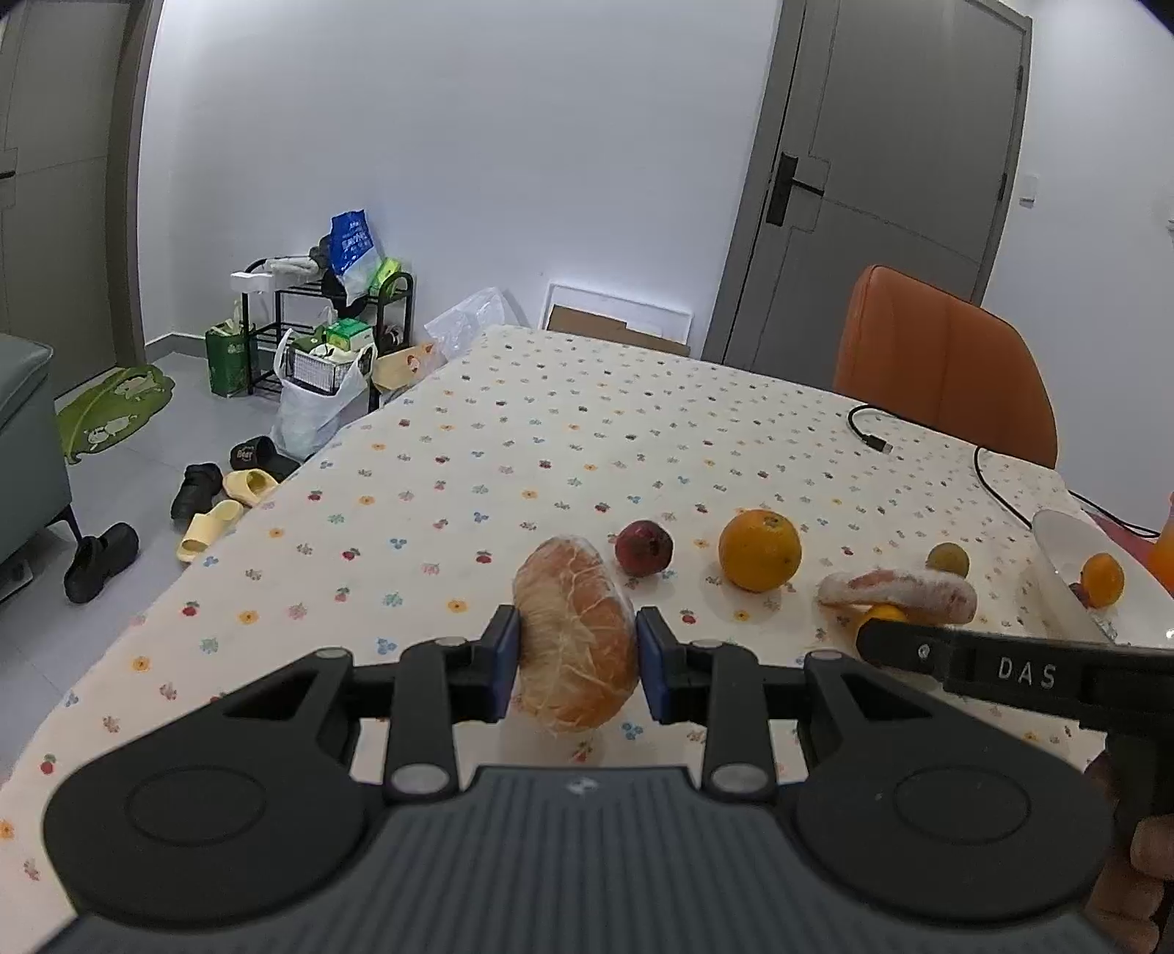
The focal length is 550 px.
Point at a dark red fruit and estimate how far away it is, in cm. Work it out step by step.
Pixel: (642, 544)
Edges: (616, 557), (670, 539)
Size in the image = sqrt((670 - 616)^2 + (557 - 539)^2) = 57 px
True size: about 2.4 cm
Distance = focal length * true size / size in the image = 550 * 2.4 / 57 = 23.2 cm
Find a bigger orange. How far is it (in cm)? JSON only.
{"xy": [760, 551], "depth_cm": 22.8}
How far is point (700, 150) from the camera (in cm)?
138.4
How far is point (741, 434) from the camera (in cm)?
39.2
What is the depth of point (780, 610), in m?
0.233
